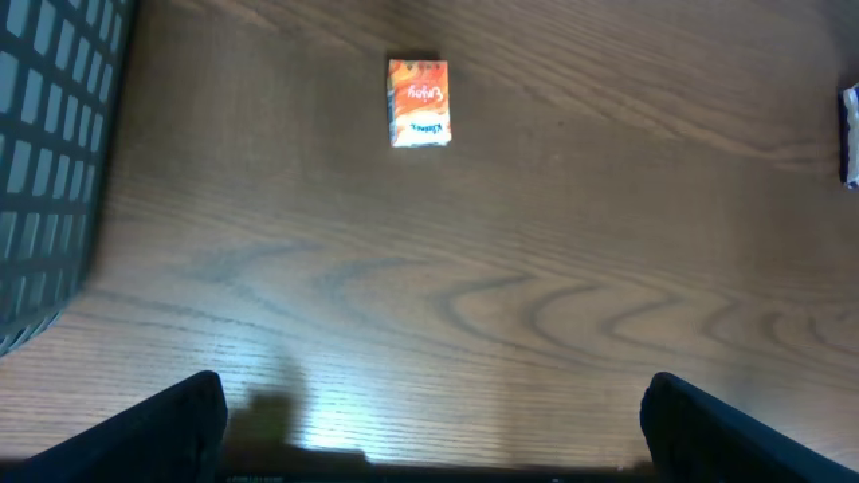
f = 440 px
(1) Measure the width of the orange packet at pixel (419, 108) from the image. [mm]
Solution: Just about 53 millimeters.
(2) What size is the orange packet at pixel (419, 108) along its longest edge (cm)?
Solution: Around 7.6 centimeters long.
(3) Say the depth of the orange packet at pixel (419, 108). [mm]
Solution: About 389 millimeters from the camera.
